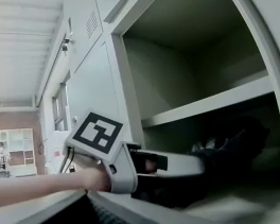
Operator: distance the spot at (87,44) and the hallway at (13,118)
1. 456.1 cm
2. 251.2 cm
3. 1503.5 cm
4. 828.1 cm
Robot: 1.
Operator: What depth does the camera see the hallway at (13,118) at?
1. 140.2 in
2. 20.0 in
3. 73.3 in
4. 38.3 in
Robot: 1.
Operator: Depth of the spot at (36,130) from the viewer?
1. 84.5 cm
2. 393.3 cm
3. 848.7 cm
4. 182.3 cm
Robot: 2.
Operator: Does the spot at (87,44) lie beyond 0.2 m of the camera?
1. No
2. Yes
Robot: 2.
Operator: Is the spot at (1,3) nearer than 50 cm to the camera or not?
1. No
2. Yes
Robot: 1.
